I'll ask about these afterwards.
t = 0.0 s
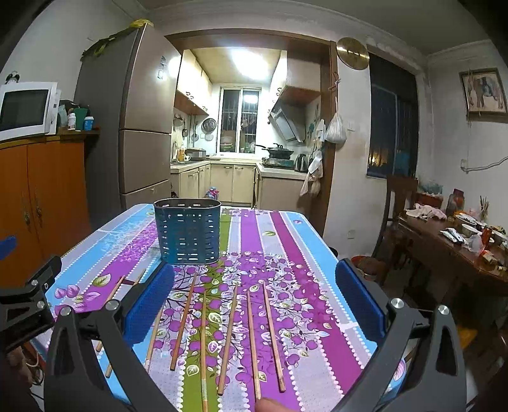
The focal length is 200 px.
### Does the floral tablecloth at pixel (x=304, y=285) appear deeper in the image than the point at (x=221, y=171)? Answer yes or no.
No

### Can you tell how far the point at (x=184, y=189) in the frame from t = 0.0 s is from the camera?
~1.98m

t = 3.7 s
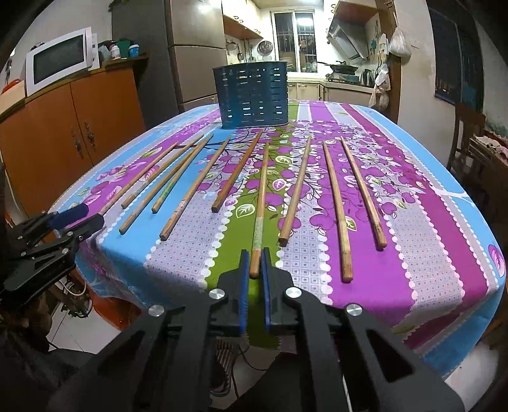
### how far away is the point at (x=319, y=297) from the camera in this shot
~0.10m

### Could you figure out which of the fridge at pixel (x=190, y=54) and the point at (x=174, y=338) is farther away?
The fridge at pixel (x=190, y=54)

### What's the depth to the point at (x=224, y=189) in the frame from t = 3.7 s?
~0.20m

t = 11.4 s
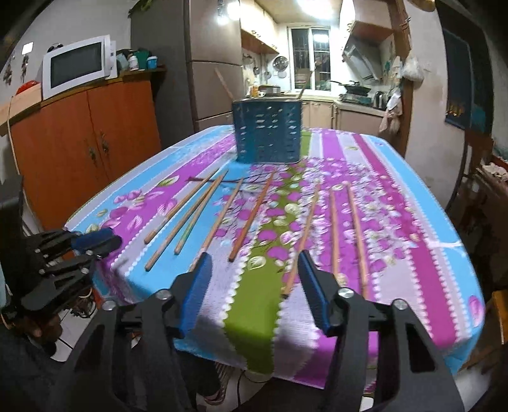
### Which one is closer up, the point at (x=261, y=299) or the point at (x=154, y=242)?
The point at (x=261, y=299)

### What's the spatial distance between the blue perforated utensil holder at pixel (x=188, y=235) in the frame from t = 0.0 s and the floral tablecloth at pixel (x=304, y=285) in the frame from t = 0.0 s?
~0.28m

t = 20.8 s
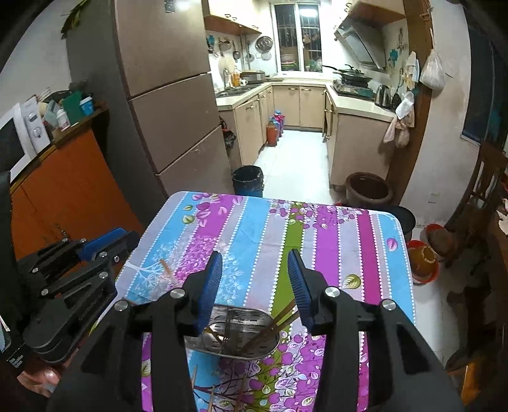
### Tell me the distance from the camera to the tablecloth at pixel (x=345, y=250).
~0.44m

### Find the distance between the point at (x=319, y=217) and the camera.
~0.53m

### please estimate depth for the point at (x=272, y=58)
~2.41m

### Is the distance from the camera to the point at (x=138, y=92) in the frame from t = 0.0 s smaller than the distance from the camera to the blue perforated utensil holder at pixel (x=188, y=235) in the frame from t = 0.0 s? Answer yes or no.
No

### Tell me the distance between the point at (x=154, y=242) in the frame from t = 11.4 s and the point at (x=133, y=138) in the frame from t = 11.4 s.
~0.90m

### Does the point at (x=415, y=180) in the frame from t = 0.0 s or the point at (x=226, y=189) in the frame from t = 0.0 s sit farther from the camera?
The point at (x=226, y=189) in the frame from t = 0.0 s

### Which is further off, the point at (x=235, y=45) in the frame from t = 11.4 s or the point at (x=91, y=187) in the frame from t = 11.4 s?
The point at (x=235, y=45) in the frame from t = 11.4 s

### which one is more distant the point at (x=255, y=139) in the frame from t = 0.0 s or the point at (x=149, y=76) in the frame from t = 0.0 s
The point at (x=255, y=139) in the frame from t = 0.0 s

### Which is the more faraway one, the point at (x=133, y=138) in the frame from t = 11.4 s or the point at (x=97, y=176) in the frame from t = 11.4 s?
The point at (x=133, y=138) in the frame from t = 11.4 s

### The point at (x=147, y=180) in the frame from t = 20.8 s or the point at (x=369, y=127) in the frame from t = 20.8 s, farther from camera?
The point at (x=369, y=127) in the frame from t = 20.8 s

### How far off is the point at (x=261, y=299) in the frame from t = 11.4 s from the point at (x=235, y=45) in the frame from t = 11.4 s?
~1.52m

